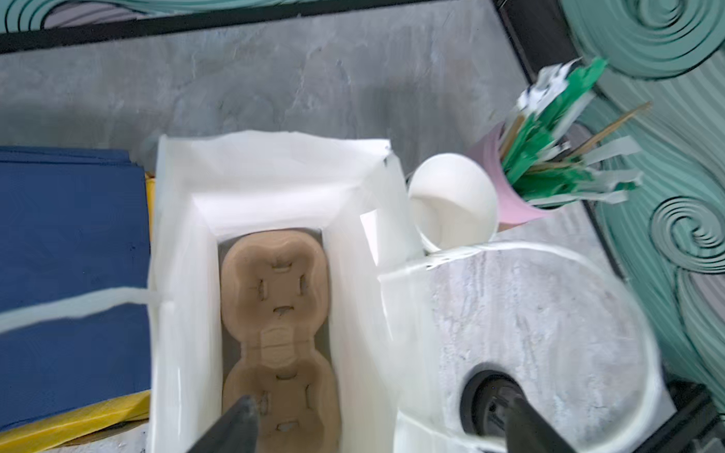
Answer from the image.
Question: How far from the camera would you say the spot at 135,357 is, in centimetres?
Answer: around 33.5 centimetres

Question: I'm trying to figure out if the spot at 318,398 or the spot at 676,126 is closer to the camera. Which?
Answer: the spot at 318,398

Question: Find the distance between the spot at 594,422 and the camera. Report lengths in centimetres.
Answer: around 47.3 centimetres

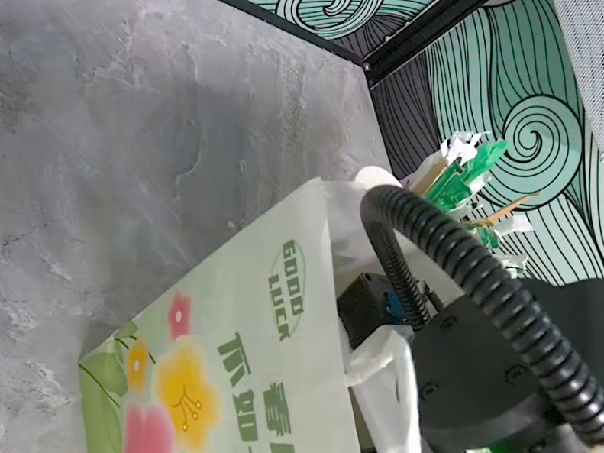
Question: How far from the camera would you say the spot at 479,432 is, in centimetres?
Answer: around 11.3 centimetres

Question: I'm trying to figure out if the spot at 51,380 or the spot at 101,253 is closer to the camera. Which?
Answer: the spot at 51,380

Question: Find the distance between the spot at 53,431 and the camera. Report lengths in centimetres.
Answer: around 35.2 centimetres

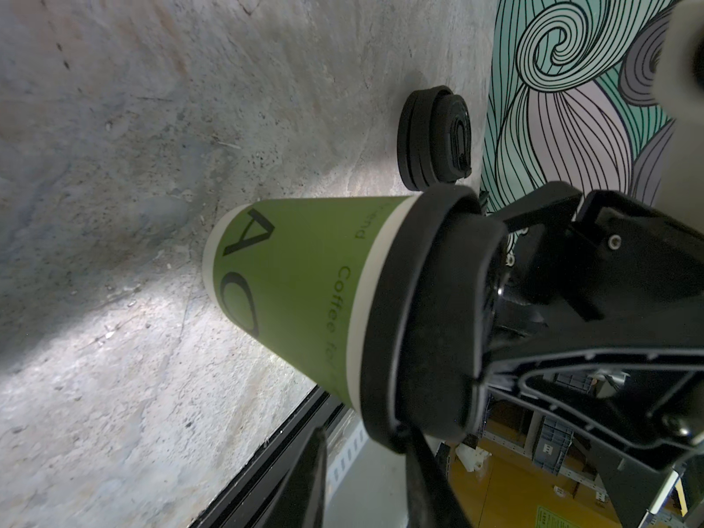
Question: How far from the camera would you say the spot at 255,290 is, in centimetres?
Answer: around 11.1 centimetres

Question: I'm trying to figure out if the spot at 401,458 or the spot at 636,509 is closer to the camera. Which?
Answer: the spot at 401,458

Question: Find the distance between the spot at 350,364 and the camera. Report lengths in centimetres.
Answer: around 8.3 centimetres

